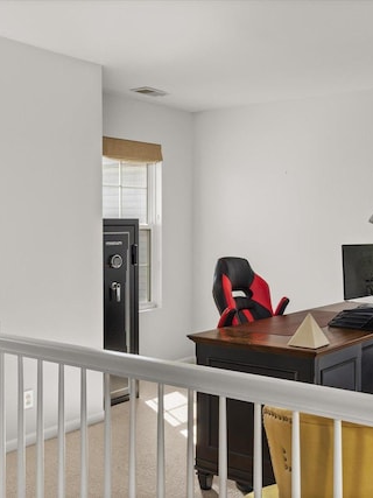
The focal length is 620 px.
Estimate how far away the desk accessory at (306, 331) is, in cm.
281.8
